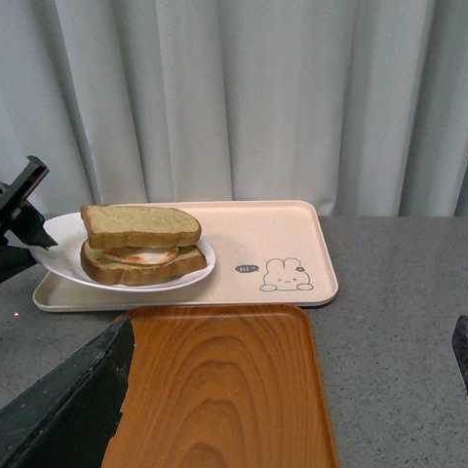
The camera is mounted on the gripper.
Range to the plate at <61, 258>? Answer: Its depth is about 45.6 centimeters.
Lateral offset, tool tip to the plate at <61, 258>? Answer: Approximately 23.6 centimeters to the left.
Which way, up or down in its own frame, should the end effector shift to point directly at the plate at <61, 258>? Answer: You'd move down.
